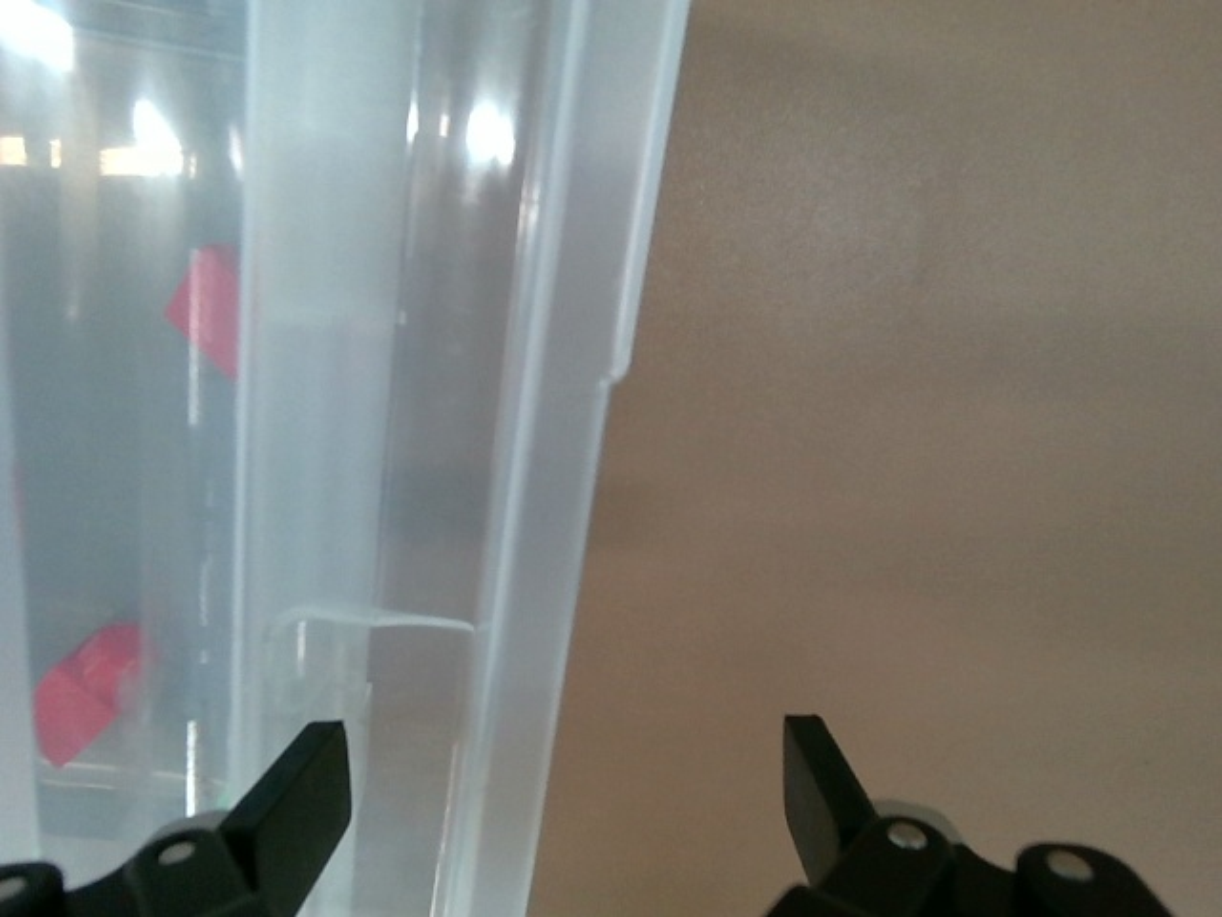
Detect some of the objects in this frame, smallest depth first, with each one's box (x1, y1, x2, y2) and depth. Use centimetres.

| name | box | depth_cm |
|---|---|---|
| red block | [166, 245, 239, 378] | 26.7 |
| red block | [34, 623, 141, 766] | 29.6 |

